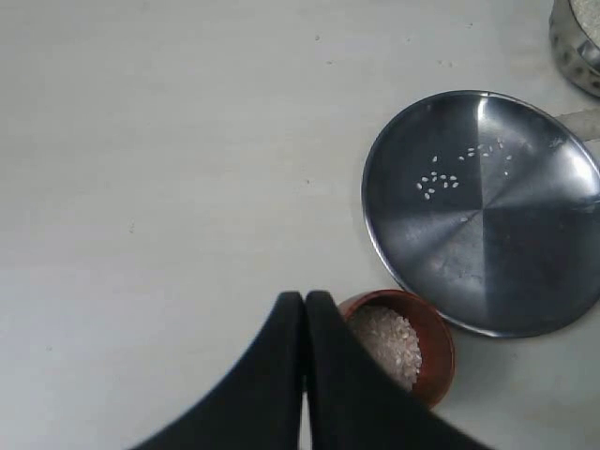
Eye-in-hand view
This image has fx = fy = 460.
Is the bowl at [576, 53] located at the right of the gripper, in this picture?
yes
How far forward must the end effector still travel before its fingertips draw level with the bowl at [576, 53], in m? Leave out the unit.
0.302
